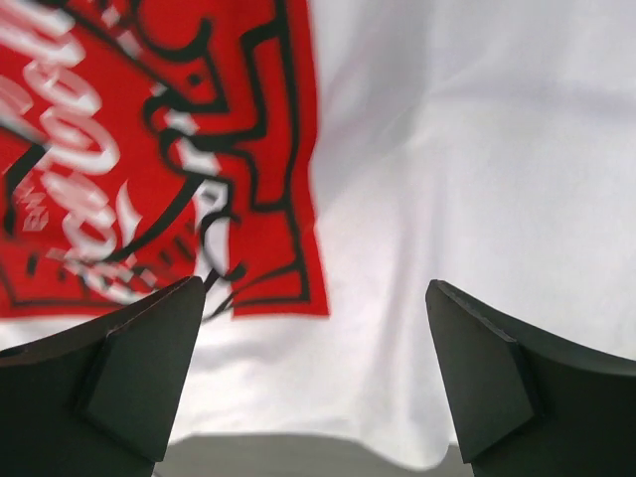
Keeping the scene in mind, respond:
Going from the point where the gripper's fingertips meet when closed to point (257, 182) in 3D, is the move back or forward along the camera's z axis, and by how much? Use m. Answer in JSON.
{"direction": "forward", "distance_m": 0.047}

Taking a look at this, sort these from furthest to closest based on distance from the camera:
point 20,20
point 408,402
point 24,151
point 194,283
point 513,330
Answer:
point 408,402 > point 24,151 > point 20,20 > point 194,283 > point 513,330

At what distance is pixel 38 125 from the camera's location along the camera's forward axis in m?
0.198

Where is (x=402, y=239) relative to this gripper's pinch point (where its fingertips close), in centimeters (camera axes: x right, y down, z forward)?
(4.5, -1.7, 5.0)

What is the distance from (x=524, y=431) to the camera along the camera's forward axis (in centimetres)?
7.7

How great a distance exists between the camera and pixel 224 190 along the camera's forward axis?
0.202 m

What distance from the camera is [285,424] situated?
289mm

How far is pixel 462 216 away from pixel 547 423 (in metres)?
0.130

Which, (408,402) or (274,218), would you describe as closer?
(274,218)

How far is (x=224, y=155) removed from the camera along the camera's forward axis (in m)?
0.192

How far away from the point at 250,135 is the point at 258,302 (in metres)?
0.101

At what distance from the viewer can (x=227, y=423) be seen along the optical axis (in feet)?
0.982

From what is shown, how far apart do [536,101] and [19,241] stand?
0.964 feet

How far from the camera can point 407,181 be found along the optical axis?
7.23 inches

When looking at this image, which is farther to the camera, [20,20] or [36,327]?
[36,327]

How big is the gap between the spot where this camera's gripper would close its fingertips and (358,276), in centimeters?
7.0

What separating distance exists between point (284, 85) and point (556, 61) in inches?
4.34

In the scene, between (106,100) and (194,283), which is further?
(106,100)

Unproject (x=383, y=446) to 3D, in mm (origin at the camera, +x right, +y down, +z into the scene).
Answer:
(47, 155, 286)

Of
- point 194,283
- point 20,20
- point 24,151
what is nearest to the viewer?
point 194,283

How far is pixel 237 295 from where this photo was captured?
0.769 ft

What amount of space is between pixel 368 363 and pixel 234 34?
0.197 metres

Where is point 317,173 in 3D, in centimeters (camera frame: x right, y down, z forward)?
(-0.1, -3.1, 18.9)

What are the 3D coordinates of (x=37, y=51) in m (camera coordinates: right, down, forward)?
(-0.131, -0.087, 0.179)

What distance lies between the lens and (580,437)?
0.063 metres

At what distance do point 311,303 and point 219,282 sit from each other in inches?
2.22

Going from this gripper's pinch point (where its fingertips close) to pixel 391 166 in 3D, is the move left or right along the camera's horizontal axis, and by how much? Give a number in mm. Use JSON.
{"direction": "right", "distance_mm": 36}
